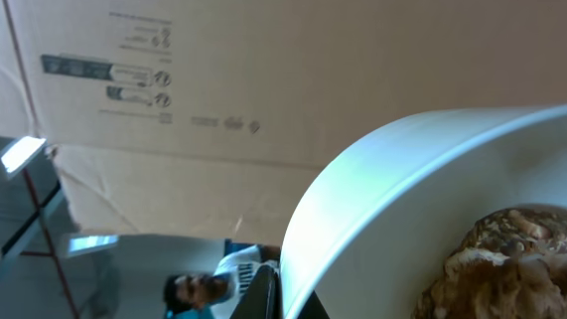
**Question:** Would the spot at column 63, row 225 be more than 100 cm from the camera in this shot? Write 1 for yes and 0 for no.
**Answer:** 1

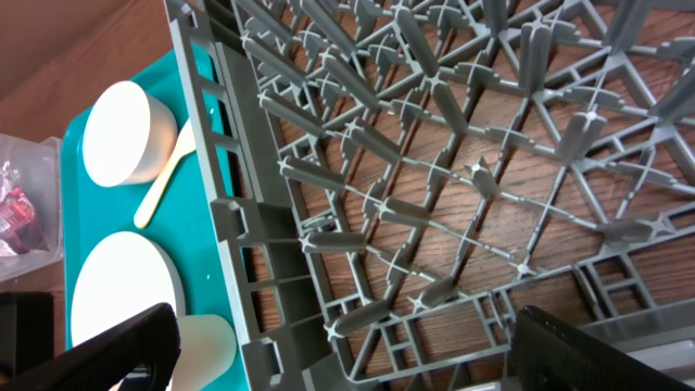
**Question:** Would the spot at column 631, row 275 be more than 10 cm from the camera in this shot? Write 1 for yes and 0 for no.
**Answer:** 1

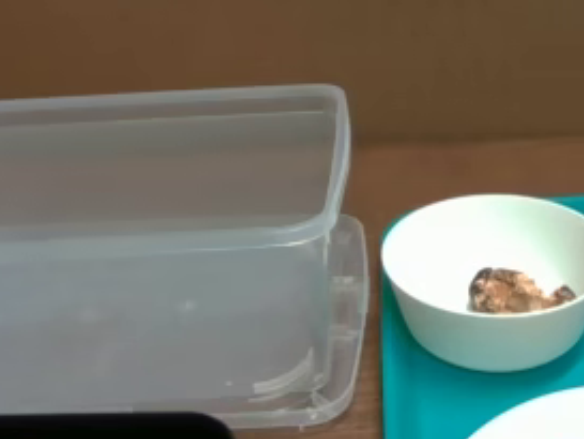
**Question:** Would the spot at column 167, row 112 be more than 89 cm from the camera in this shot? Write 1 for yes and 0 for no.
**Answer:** 0

